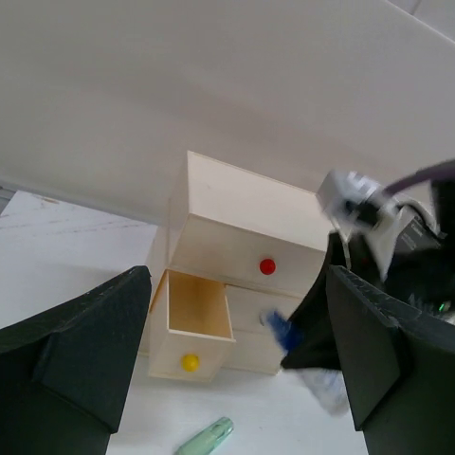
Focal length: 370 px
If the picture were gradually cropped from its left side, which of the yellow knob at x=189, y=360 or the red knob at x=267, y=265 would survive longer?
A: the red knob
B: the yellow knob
A

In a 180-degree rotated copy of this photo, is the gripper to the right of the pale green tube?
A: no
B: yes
A

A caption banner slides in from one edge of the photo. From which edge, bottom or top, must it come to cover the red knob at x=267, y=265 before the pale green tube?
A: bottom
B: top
B

